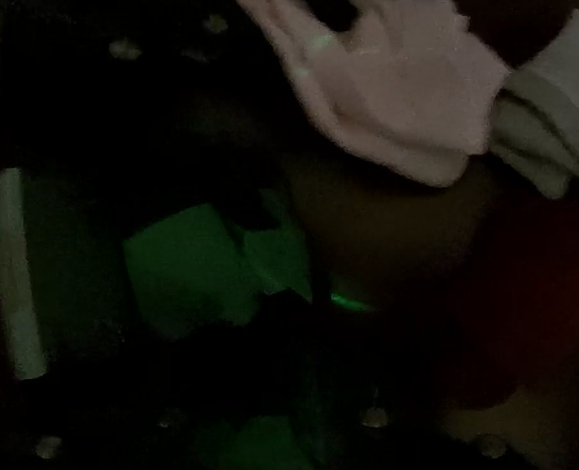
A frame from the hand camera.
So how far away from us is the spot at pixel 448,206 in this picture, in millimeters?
around 121 mm
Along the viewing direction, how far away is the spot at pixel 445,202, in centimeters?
around 12.2 cm
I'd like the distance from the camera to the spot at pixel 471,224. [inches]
around 4.7 in
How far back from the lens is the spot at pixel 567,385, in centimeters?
around 10.1 cm
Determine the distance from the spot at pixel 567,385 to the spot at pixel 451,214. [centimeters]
around 7.3 cm
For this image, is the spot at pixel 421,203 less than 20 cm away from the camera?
yes
